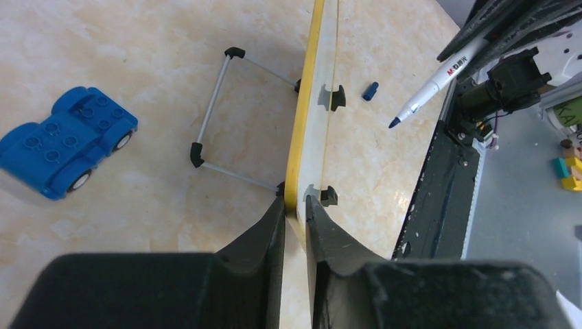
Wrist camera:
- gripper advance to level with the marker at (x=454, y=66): 0.069 m
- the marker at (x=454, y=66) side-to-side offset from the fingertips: 0.090 m to the right
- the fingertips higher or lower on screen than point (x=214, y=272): higher
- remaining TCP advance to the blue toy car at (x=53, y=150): 0.068 m
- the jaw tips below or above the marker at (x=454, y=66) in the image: below
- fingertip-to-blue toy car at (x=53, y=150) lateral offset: 0.181 m to the left
